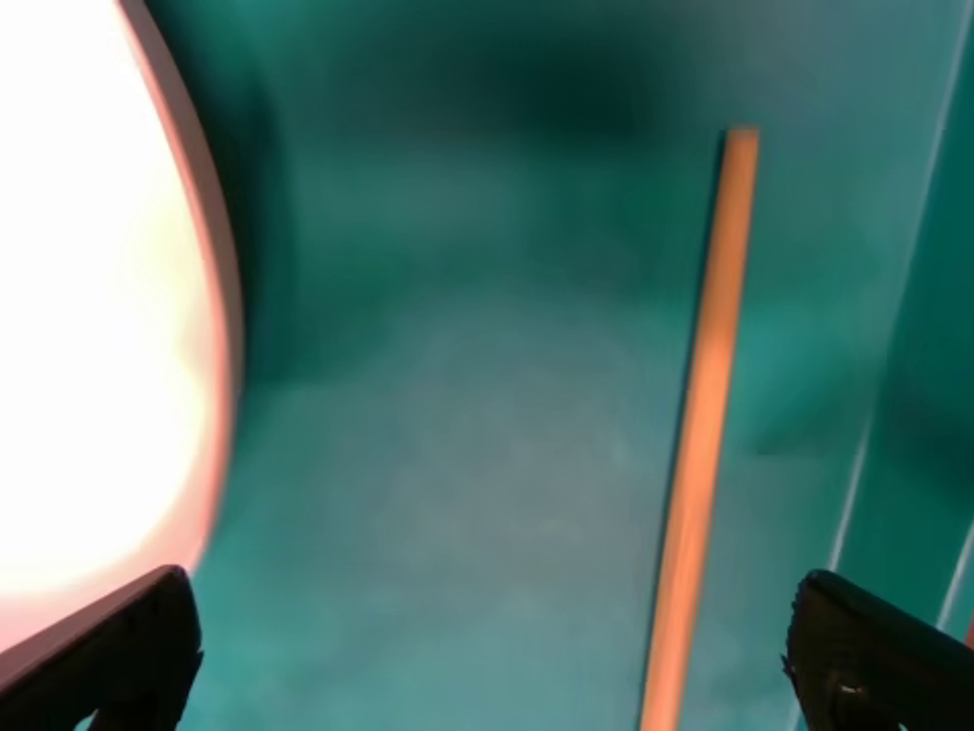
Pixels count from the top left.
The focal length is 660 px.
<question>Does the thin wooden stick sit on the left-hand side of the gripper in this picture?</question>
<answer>no</answer>
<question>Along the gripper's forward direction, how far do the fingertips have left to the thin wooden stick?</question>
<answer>roughly 0.028 metres</answer>
